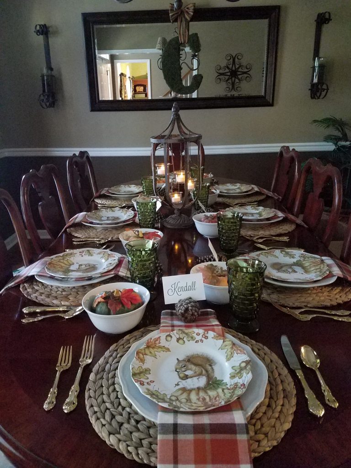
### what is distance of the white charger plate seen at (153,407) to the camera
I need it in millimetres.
857 mm

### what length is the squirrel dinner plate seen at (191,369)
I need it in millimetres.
233 mm

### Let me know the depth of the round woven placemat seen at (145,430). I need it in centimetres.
82.5 cm

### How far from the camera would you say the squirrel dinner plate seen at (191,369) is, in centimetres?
92.9 cm

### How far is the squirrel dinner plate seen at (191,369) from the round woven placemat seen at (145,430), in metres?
0.153 m

